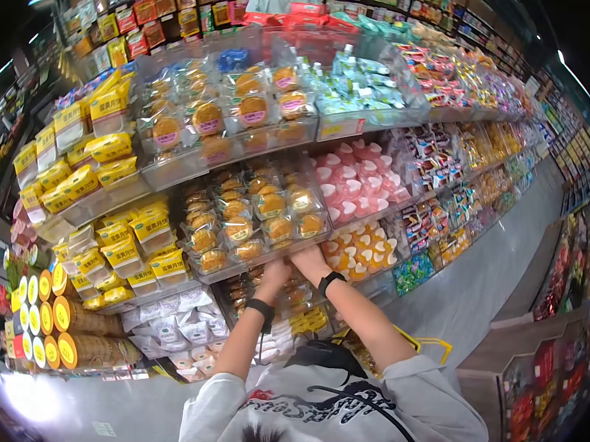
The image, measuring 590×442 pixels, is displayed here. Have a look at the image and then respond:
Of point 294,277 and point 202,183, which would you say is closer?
point 202,183

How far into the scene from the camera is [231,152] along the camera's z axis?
0.350 metres

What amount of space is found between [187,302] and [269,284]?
20.5 centimetres

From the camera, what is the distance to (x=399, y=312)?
140.1 cm

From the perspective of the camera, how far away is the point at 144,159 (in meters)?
0.291

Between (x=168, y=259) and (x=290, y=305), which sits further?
(x=290, y=305)

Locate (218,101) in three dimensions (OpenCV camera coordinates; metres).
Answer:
(-0.118, -0.187, 0.304)

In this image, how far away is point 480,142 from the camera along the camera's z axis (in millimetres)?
745

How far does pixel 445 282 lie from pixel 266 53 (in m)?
1.857

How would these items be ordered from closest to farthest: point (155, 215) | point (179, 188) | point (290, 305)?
point (155, 215) → point (179, 188) → point (290, 305)

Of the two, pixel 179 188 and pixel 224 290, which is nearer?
pixel 179 188

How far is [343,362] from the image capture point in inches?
16.73

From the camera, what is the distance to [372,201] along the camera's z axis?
57.0 cm

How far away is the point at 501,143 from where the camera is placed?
786 mm

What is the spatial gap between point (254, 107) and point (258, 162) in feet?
0.645

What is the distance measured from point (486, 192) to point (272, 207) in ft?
3.762

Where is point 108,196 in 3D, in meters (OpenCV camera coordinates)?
(-0.307, -0.043, 0.279)

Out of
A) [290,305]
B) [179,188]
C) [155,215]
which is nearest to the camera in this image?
[155,215]

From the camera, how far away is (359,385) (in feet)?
0.897

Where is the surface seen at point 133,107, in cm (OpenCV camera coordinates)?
(-26.8, -19.2, 27.2)

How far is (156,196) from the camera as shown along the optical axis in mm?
385

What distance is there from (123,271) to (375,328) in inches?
18.37

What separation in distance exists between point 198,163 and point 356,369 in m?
0.564
